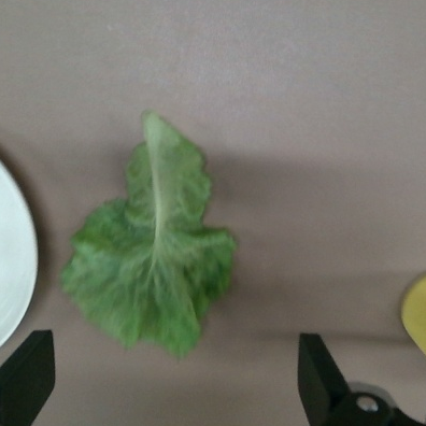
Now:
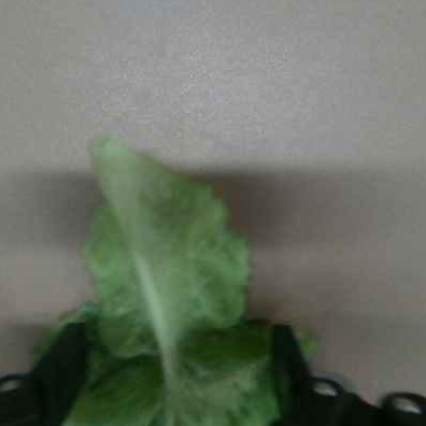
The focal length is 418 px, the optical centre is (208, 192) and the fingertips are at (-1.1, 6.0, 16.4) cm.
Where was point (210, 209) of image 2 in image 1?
[193, 156]
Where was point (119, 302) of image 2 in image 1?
[139, 197]
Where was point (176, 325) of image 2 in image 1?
[166, 212]
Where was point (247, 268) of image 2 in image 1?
[209, 193]
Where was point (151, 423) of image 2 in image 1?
[143, 262]
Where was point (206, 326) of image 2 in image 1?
[181, 217]
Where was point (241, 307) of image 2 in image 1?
[201, 212]
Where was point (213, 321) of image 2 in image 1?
[186, 215]
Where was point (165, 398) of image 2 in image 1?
[152, 250]
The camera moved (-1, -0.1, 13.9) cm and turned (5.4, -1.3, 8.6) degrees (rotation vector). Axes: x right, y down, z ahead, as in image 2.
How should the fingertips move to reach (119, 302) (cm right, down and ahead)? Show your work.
Match in image 1: (139, 197)
Lens distortion: small
With the camera's turn undone = (139, 197) rotated by (-5.4, 1.3, -8.6) degrees = (153, 246)
Parallax in y = 246 - 302 = -56 px
Pixels from centre = 246 - 192 = 54 px
Depth = (focal length × move down - pixels from centre × move ahead) / parallax = (418 × (-0.1) - 54 × 13.9) / (-56) = (-41.8 - 750.6) / (-56) = -792.4 / (-56) = 14.2 cm
Right of the camera = (x - centre x) × depth / focal length = (119 - 208) × 14.2 / 418 = -3.0 cm
Down from the camera = (y - centre y) × depth / focal length = (302 - 192) × 14.2 / 418 = 3.7 cm
From the fingertips = (right, down, depth) - fingertips = (-3.0, 3.7, 14.2) - (-1.1, 6.0, 16.4) = (-1.9, -2.3, -2.2) cm
Between the fingers? no
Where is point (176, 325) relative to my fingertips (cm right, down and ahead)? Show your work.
Match in image 1: (166, 212)
Lens distortion: small
With the camera's turn undone = (166, 212) rotated by (-5.4, 1.3, -8.6) degrees = (182, 257)
Parallax in y = 257 - 325 = -68 px
Pixels from centre = 257 - 192 = 65 px
Depth = (focal length × move down - pixels from centre × move ahead) / parallax = (418 × (-0.1) - 65 × 13.9) / (-68) = (-41.8 - 903.5) / (-68) = -945.3 / (-68) = 13.9 cm
Right of the camera = (x - centre x) × depth / focal length = (176 - 208) × 13.9 / 418 = -1.1 cm
Down from the camera = (y - centre y) × depth / focal length = (325 - 192) × 13.9 / 418 = 4.4 cm
From the fingertips = (right, down, depth) - fingertips = (-1.1, 4.4, 13.9) - (-1.1, 6.0, 16.4) = (0.0, -1.6, -2.5) cm
Between the fingers? maybe
